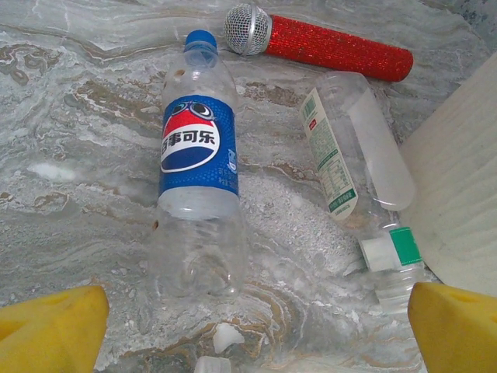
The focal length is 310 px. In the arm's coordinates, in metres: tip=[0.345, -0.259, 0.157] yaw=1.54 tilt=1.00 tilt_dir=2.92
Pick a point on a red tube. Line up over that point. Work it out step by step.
Red tube: at (334, 47)
Going straight down, the gripper lands at: (201, 335)
Offset right in the picture ≈ 0.118 m
Offset up in the picture ≈ 0.293 m
Picture right, in the arm's axes = (cos(yaw), sin(yaw)) = (cos(1.54), sin(1.54)) = (0.031, 1.000)
Picture up, in the arm's axes = (-sin(yaw), cos(yaw)) = (-1.000, 0.031)
Move = offset right * picture right + offset up * picture up = 0.118 * (0.031, 1.000) + 0.293 * (-1.000, 0.031) = (-0.289, 0.127) m
New position = tip + move = (0.345, -0.259) + (-0.289, 0.127) = (0.056, -0.132) m
Length of the move = sqrt((-0.289)^2 + 0.127^2) = 0.316 m
Lined up before the move (within 0.02 m)? 0.316 >= 0.02, so no
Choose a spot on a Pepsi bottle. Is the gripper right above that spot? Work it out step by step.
Pepsi bottle: at (198, 155)
Going straight down, the gripper lands at: (201, 335)
Offset right in the picture ≈ -0.018 m
Offset up in the picture ≈ 0.103 m
Picture right, in the arm's axes = (cos(yaw), sin(yaw)) = (cos(1.54), sin(1.54)) = (0.031, 1.000)
Picture up, in the arm's axes = (-sin(yaw), cos(yaw)) = (-1.000, 0.031)
Move = offset right * picture right + offset up * picture up = -0.018 * (0.031, 1.000) + 0.103 * (-1.000, 0.031) = (-0.104, -0.015) m
New position = tip + move = (0.345, -0.259) + (-0.104, -0.015) = (0.241, -0.274) m
Length of the move = sqrt((-0.104)^2 + (-0.015)^2) = 0.105 m
Lined up (within 0.02 m)? 0.105 >= 0.02, so no
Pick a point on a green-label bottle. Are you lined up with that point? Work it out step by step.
Green-label bottle: at (353, 155)
Going straight down, the gripper lands at: (201, 335)
Offset right in the picture ≈ 0.104 m
Offset up in the picture ≈ 0.129 m
Picture right, in the arm's axes = (cos(yaw), sin(yaw)) = (cos(1.54), sin(1.54)) = (0.031, 1.000)
Picture up, in the arm's axes = (-sin(yaw), cos(yaw)) = (-1.000, 0.031)
Move = offset right * picture right + offset up * picture up = 0.104 * (0.031, 1.000) + 0.129 * (-1.000, 0.031) = (-0.126, 0.108) m
New position = tip + move = (0.345, -0.259) + (-0.126, 0.108) = (0.219, -0.151) m
Length of the move = sqrt((-0.126)^2 + 0.108^2) = 0.166 m
Lined up (within 0.02 m)? 0.166 >= 0.02, so no
